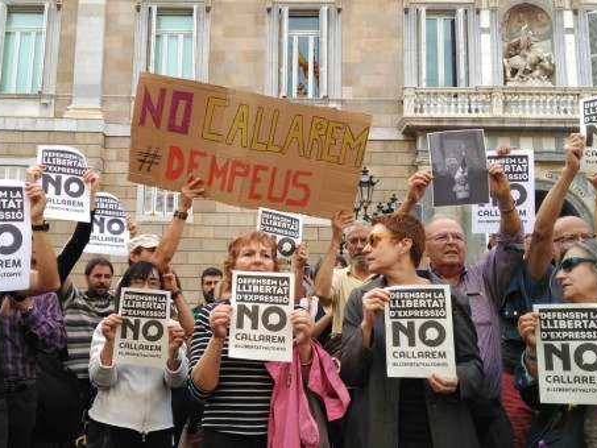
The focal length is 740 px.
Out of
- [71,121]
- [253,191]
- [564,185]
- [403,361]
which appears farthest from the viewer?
[71,121]

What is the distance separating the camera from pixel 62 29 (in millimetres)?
16748

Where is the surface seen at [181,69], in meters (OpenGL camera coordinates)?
(-2.71, 3.58, -16.89)

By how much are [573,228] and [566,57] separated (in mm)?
13429

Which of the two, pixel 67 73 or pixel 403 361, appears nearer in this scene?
pixel 403 361

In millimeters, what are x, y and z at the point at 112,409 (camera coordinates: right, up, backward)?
(-1227, -1224, -4795)

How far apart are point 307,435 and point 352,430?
0.96 feet

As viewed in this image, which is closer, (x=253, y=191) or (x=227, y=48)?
(x=253, y=191)

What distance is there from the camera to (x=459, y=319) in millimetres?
3812

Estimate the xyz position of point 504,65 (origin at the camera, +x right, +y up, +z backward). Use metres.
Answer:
(4.70, 3.64, -17.23)

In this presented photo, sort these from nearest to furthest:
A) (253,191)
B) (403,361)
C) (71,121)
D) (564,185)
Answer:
(403,361), (564,185), (253,191), (71,121)

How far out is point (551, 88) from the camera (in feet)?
54.9

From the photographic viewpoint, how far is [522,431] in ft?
15.2

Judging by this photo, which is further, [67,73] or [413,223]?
[67,73]

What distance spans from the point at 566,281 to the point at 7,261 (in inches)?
122

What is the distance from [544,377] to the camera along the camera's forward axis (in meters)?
3.68

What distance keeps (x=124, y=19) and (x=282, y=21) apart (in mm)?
3666

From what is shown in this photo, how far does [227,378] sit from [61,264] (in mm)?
1579

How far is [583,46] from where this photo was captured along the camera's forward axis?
17.3m

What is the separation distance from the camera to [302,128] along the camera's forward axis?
5.57 meters

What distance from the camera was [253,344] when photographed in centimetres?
393

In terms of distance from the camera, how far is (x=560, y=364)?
12.1 ft

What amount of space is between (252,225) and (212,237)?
2.97ft
